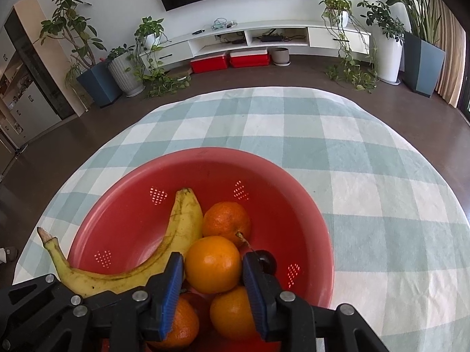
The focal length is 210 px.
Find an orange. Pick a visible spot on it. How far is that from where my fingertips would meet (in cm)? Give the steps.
Where the fingertips would meet: at (213, 262), depth ≈ 12.9 cm
Orange: at (213, 264), depth ≈ 11.0 cm
Ahead = object depth − fingertip depth = 11.0 − 12.9 = -1.9 cm
Right of the fingertips ≈ 0.0 cm
Down from the fingertips ≈ -0.4 cm
Total distance = √(ahead² + right² + down²) = √((-1.9)² + 0.0² + (-0.4)²) = 1.9 cm
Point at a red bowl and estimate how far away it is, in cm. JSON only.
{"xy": [311, 208], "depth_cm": 11.0}
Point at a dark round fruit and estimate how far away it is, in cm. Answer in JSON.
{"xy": [268, 261], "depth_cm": 13.0}
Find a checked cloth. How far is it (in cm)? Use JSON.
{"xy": [378, 174], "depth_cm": 16.1}
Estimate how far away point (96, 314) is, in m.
0.066
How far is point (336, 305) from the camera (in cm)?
11.7
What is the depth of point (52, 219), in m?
0.270
